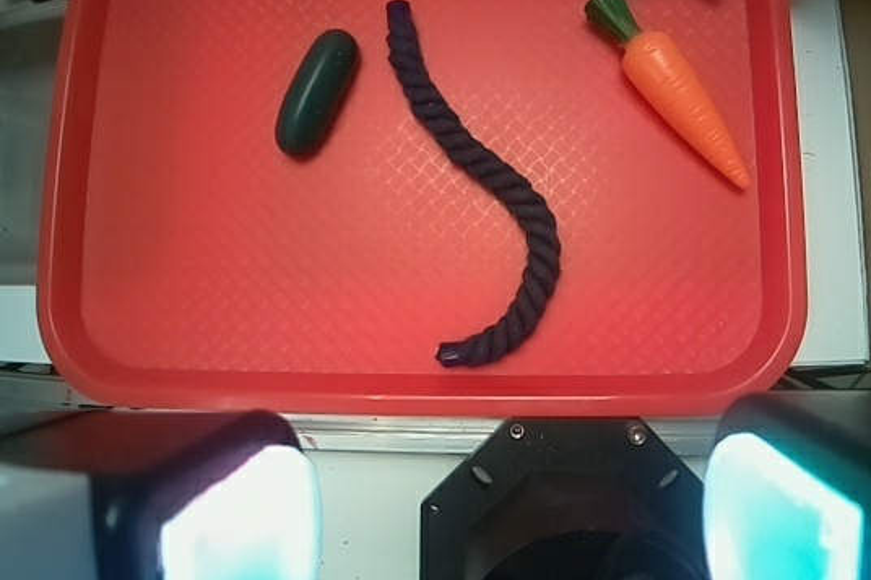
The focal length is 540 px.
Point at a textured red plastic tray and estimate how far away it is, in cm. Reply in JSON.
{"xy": [181, 294], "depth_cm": 29.5}
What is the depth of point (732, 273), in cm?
28.7
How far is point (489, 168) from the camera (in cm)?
28.5
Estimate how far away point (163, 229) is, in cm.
29.8
